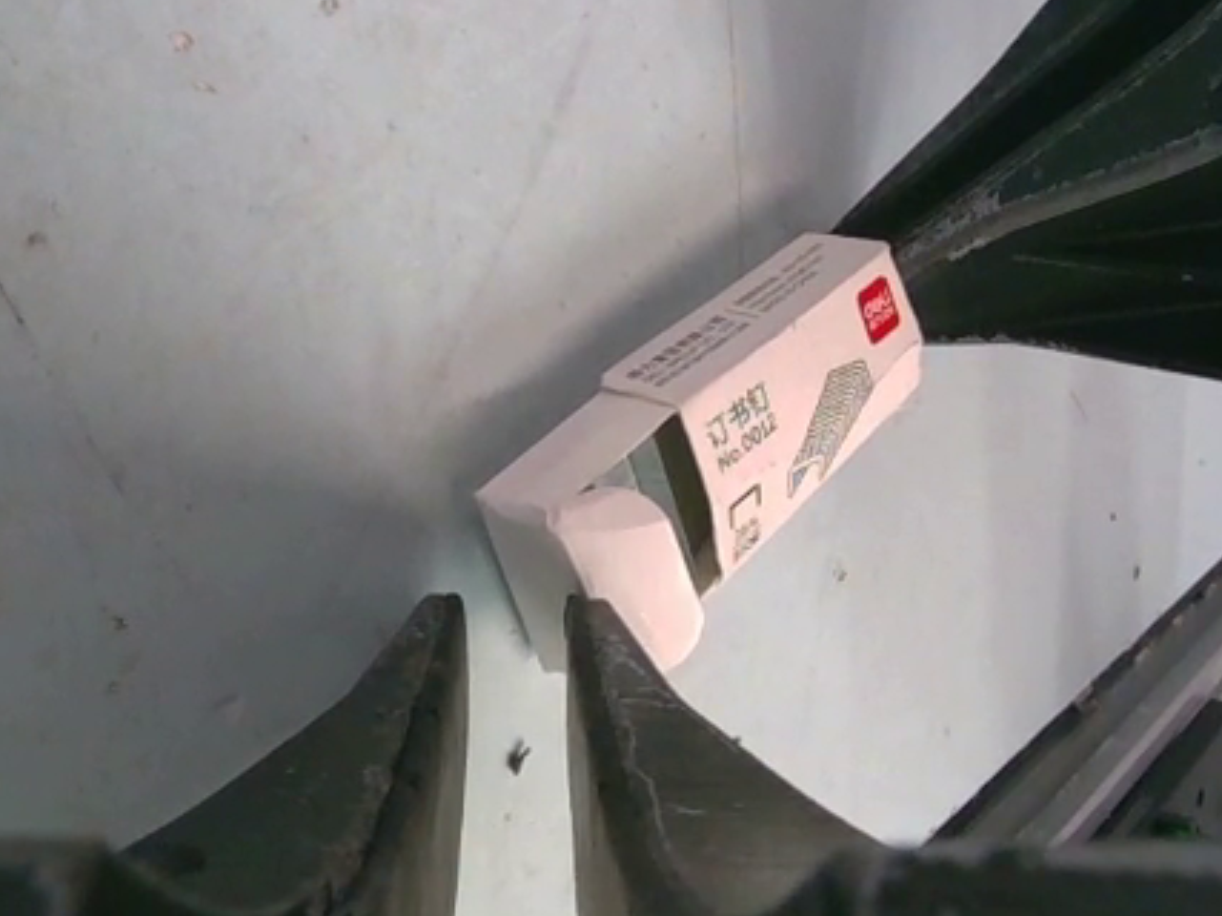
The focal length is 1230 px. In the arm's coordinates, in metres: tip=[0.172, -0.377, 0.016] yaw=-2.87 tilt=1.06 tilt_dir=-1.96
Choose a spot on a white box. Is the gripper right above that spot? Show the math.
White box: pixel (639, 502)
Going straight down, the gripper lands at: (459, 615)
Error right in the image ≈ 0.014 m
Error up in the image ≈ 0.015 m
Image right, in the arm's axes = (cos(yaw), sin(yaw)) = (cos(-2.87), sin(-2.87)) = (-0.963, -0.268)
Image up, in the arm's axes = (-sin(yaw), cos(yaw)) = (0.268, -0.963)
Move = error right × image right + error up × image up = 0.014 × (-0.963, -0.268) + 0.015 × (0.268, -0.963) = (-0.009, -0.018) m
Goal = tip + move = (0.172, -0.377) + (-0.009, -0.018) = (0.163, -0.395) m
Length of the move = √((-0.009)² + (-0.018)²) = 0.02012 m
Lined up (within 0.02 m)? 0.02012 ≥ 0.02, so no
